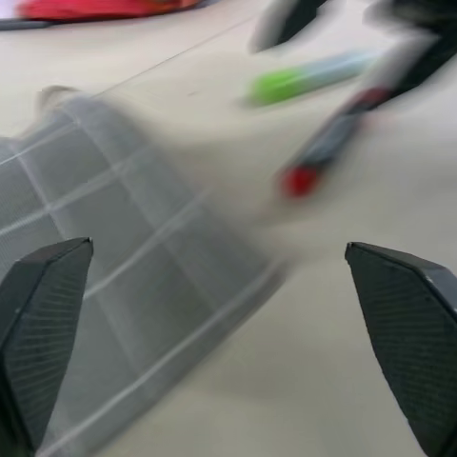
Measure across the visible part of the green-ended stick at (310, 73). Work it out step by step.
True size ≈ 2.3 cm
Edges: (308, 63), (315, 90)
Size in the image = √((315 − 308)² + (90 − 63)²) = 28 px
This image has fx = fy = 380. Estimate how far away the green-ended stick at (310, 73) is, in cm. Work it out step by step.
Distance from the camera = focal length × true size ÷ size in the image = 380 × 2.3 ÷ 28 = 31.2 cm
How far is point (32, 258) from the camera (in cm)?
7.8
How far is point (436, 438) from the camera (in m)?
0.066
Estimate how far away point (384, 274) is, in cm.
8.3
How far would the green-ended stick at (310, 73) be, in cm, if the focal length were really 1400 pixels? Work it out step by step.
Distance from the camera = focal length × true size ÷ size in the image = 1400 × 2.3 ÷ 28 = 115.0 cm
